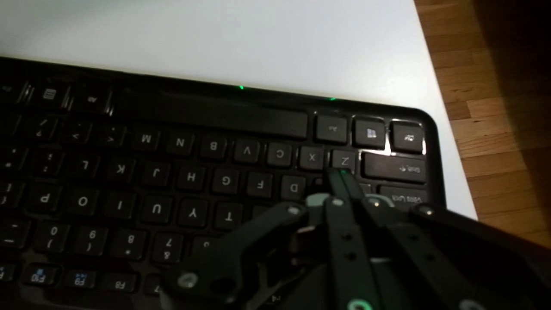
distance from camera to pixel 355,269? [cm]
Approximately 8.2 cm.

Depth to pixel 124,109, please. [cm]
Approximately 18.2 cm.

What is the depth value of pixel 372,14? [cm]
Approximately 23.4 cm.

Compute the depth of pixel 223,226 in camera coordinates. [cm]
Approximately 16.5 cm.

Can you tell how far pixel 445,73 is from the camera? [cm]
Approximately 106.9 cm.

